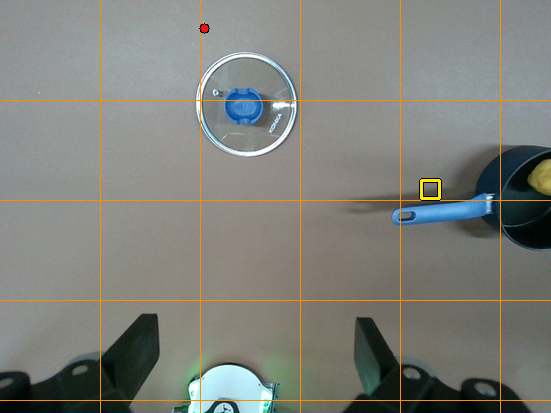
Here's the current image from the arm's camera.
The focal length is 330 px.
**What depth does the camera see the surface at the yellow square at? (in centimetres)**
61.1 centimetres

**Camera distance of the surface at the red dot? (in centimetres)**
54.3 centimetres

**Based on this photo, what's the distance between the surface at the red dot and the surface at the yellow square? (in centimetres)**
48.3 centimetres

